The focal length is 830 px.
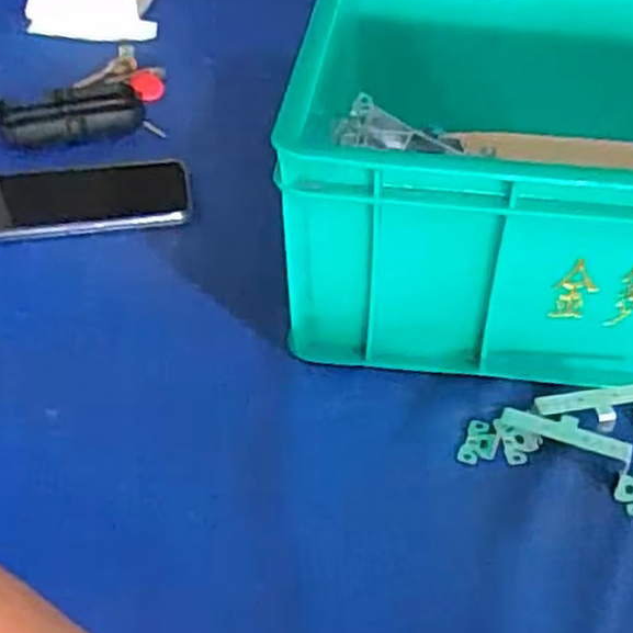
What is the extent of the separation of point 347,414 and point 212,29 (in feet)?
1.777

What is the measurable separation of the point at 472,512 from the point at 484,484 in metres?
0.019

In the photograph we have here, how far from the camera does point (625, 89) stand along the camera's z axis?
0.654 m

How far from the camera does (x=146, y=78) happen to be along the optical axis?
758 mm

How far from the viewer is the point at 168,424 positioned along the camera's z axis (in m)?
0.513

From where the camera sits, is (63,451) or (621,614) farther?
(63,451)

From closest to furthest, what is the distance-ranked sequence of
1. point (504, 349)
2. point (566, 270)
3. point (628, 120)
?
point (566, 270)
point (504, 349)
point (628, 120)

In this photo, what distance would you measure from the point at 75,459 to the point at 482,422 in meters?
0.244

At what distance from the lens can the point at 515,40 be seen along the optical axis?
0.645 metres

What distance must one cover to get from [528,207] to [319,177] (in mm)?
105

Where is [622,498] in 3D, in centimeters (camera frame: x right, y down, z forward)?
(16.6, 9.9, 42.7)

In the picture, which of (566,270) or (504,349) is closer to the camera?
(566,270)

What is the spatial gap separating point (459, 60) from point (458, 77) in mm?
15

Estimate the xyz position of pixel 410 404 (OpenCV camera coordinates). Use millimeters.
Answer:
(57, 53, 486)

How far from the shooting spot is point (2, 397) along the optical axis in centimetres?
53.5

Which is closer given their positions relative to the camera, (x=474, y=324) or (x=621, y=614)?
(x=621, y=614)

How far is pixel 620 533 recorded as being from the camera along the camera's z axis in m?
0.416

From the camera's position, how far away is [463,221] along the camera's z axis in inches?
16.88

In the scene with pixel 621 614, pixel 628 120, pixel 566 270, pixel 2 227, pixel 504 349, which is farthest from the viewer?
pixel 628 120

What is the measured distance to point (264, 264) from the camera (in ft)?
1.863

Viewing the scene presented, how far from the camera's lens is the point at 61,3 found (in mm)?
869

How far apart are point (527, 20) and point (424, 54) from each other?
8.3 centimetres

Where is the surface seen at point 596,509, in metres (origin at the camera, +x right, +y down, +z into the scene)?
(0.151, 0.104, 0.426)
